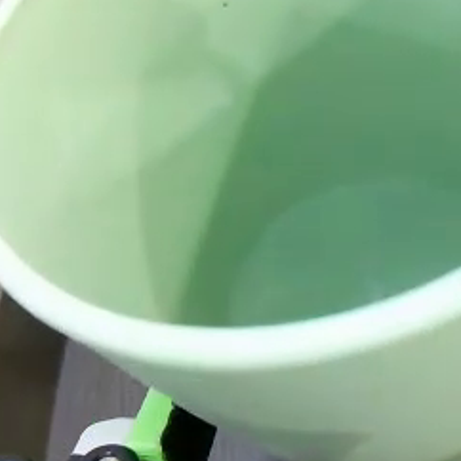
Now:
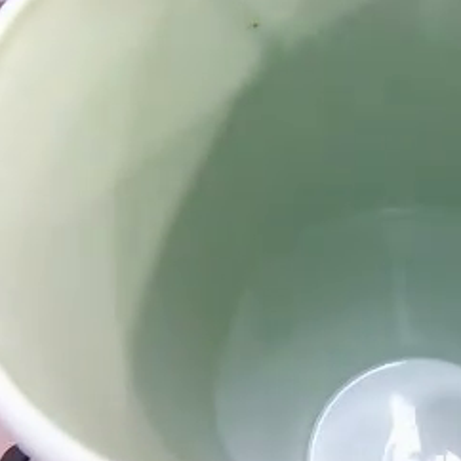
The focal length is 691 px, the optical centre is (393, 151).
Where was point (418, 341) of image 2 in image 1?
out of view
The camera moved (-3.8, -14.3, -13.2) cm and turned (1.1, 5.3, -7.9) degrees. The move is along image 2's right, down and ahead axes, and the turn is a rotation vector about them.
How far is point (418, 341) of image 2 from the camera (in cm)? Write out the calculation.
In image 1: out of view, so can't triangulate
Estimated depth ≈ 18.4 cm
